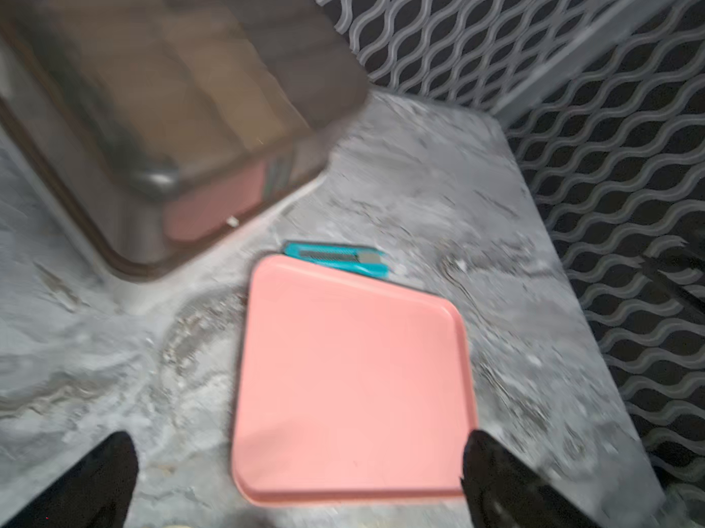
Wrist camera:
Prompt: Tell me how far into the scene the spot at pixel (574,447) sits, measured from the camera. Roughly is fine. Answer in a sentence.
Response: The range from the camera to the spot at pixel (574,447) is 566 mm.

Prompt: Tell me how far into the scene the spot at pixel (288,452) sits, measured from the camera. Roughly is fine. Answer in a sentence.
Response: The range from the camera to the spot at pixel (288,452) is 314 mm.

Prompt: Tell me how far into the scene the spot at pixel (173,494) sits, measured from the camera. Roughly is fine. Answer in a sentence.
Response: The range from the camera to the spot at pixel (173,494) is 253 mm.

Prompt: Tell me how far into the scene the spot at pixel (548,204) sits, measured from the camera. Roughly is fine. Answer in a sentence.
Response: The range from the camera to the spot at pixel (548,204) is 809 mm.

